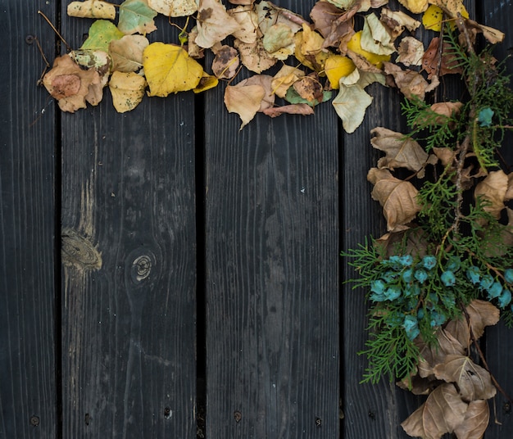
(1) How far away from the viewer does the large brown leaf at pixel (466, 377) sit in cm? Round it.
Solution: 91 cm
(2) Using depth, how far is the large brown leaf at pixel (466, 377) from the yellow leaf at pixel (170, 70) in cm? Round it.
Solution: 44 cm
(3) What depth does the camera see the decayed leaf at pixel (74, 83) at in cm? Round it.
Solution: 93 cm
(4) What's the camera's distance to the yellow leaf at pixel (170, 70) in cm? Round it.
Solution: 92 cm
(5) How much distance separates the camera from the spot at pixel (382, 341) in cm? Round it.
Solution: 94 cm
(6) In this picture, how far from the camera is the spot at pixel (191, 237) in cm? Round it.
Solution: 96 cm
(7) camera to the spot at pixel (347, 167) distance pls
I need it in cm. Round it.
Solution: 96 cm
